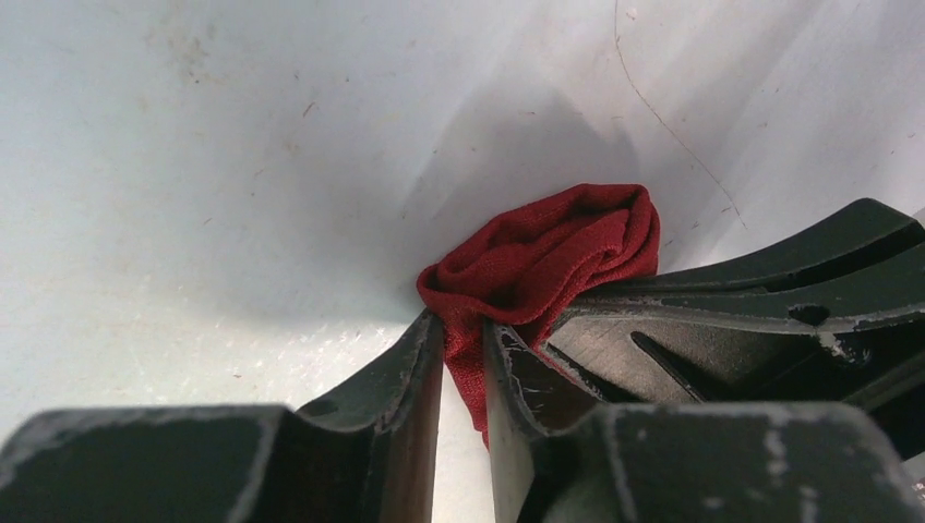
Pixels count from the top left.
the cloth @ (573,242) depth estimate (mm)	138
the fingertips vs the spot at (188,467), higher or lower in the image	higher
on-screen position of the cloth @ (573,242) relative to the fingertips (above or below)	above
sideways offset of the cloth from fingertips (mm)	right 34
